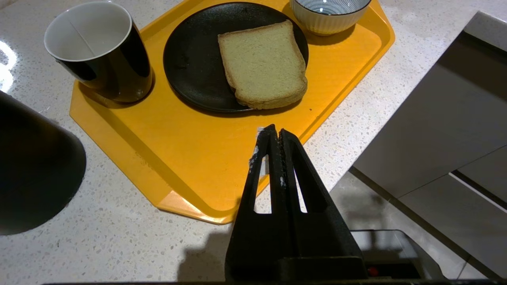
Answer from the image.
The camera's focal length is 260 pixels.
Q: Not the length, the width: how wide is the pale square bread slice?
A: ~10.2 cm.
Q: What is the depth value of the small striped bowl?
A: ~33.4 cm.
